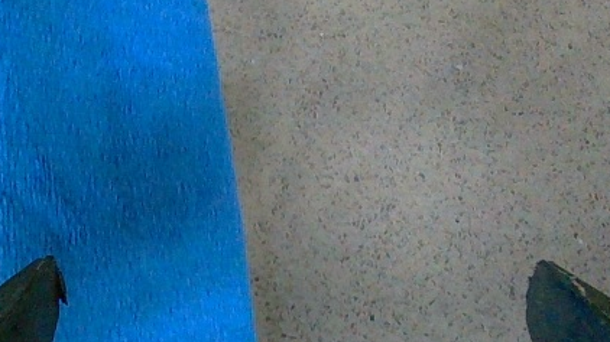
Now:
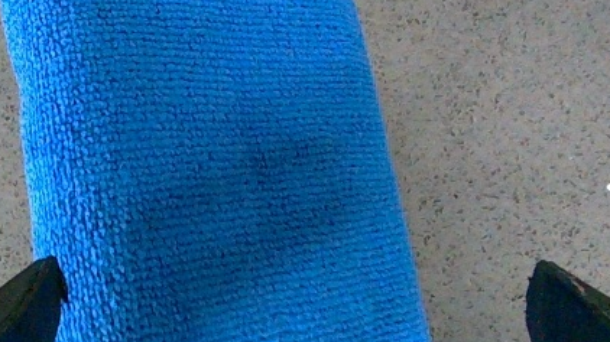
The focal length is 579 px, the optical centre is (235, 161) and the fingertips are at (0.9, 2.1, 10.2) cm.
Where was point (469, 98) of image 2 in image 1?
[313, 99]
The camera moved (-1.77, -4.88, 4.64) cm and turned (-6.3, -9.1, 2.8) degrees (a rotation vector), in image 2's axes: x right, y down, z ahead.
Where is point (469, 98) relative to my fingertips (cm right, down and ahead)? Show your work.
Match in image 1: (313, 99)
Lens distortion: small
With the camera's turn undone = (313, 99) rotated by (6.3, 9.1, -2.8) degrees = (407, 24)
Disparity in y = 24 - 98 = -74 px
Pixels from centre = 24 - 161 = -137 px
Depth = (focal length * move down - pixels from centre * move ahead) / disparity = (579 * (-4.88) - (-137) * 4.64) / (-74) = (-2825.52 - (-635.68)) / (-74) = -2189.84 / (-74) = 29.6 cm
Right of the camera = (x - centre x) * depth / focal length = (469 - 235) * 29.6 / 579 = 12.0 cm
Down from the camera = (y - centre y) * depth / focal length = (98 - 161) * 29.6 / 579 = -3.2 cm
Offset = (right, down, depth) - fingertips = (12.0, -3.2, 29.6) - (0.9, 2.1, 10.2) = (11.1, -5.3, 19.4) cm
If I closed now, would that point be between the fingertips? no
